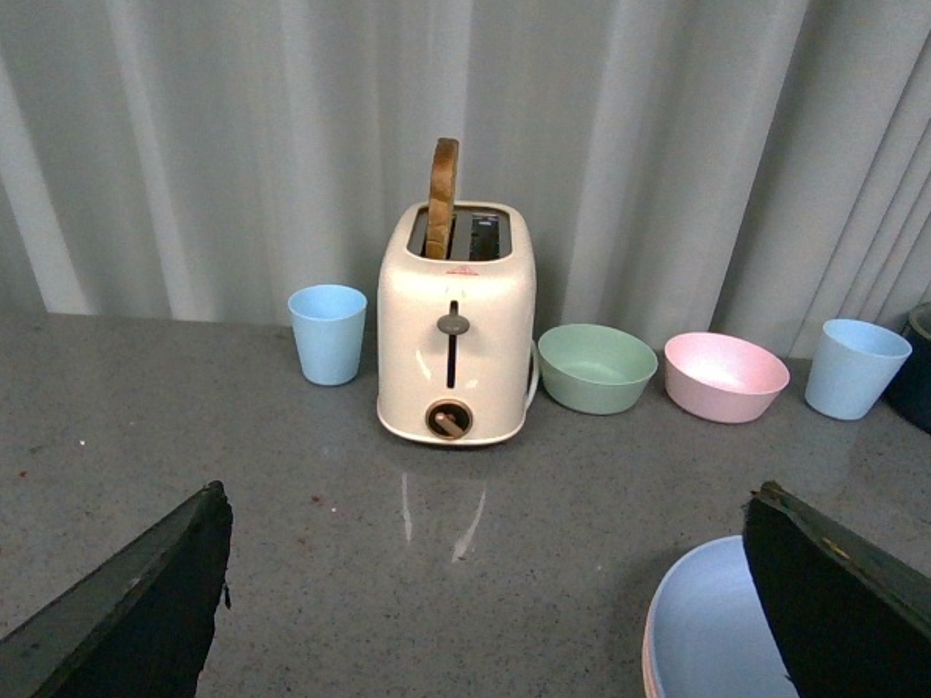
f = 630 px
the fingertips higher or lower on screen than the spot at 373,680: Higher.
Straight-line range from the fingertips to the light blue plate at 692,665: 34.9 centimeters.
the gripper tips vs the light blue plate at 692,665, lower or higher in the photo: Higher.
